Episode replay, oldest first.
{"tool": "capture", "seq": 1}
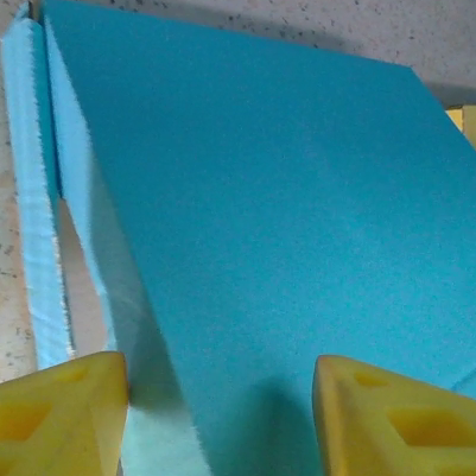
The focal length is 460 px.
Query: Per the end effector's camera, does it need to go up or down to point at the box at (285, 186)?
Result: up
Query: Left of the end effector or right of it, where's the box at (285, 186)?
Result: right
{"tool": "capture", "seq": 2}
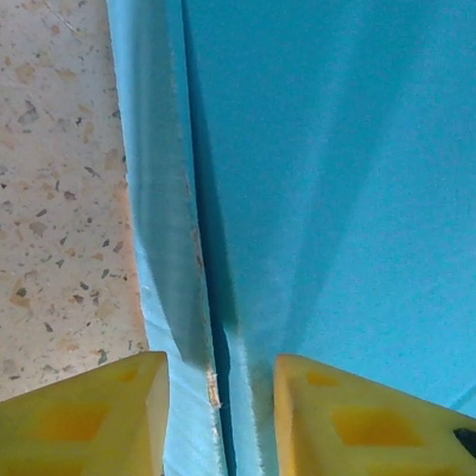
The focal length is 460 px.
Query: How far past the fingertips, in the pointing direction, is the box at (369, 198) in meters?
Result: 0.039 m
